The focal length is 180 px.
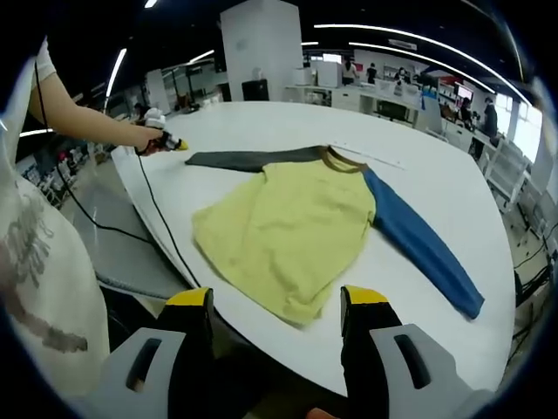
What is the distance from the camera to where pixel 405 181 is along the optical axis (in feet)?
1.36

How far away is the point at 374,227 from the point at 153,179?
0.66 m

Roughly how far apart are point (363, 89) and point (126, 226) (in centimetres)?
292.1

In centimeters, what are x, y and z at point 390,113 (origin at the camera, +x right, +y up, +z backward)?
(195.9, 164.1, -242.8)

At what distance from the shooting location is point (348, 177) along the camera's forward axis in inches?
16.65

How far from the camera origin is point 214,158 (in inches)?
22.44

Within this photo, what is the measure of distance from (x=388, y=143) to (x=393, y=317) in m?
0.72

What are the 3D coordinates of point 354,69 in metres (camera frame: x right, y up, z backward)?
(1.937, 3.473, -3.305)

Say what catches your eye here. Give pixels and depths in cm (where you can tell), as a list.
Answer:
- white table [261,118]: 89.1 cm
- black cable [163,219]

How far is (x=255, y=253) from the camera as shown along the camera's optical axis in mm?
291

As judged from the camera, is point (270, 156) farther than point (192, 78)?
No

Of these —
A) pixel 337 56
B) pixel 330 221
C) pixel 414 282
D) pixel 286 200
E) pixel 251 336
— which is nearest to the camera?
pixel 251 336

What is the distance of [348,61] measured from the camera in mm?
3279

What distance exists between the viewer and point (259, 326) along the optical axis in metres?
0.21

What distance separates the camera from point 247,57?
230.1cm

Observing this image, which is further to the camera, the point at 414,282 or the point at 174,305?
the point at 414,282

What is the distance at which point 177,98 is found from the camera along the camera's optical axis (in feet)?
15.35

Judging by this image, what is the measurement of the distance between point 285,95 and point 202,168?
287.3 cm
